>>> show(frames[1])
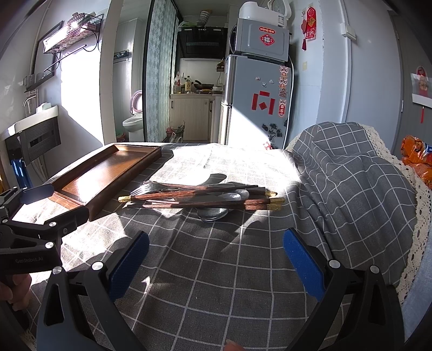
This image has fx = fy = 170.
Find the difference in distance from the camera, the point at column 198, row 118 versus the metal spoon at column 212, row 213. 1.922 metres
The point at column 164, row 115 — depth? 1.928 metres
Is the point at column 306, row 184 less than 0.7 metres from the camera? yep
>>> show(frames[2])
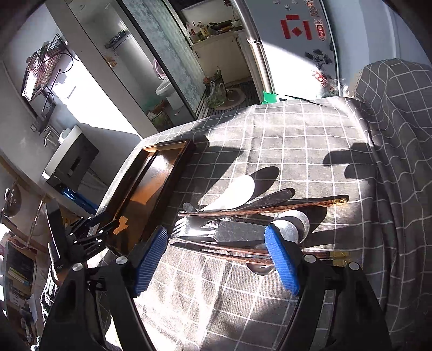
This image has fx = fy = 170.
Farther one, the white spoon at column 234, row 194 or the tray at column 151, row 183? the tray
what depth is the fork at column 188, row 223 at 0.243 metres
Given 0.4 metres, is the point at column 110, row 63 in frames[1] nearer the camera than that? nope
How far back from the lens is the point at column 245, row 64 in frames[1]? 0.746 metres
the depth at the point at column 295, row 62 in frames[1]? 0.789 metres
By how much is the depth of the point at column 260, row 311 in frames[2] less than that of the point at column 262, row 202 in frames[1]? 0.086 metres
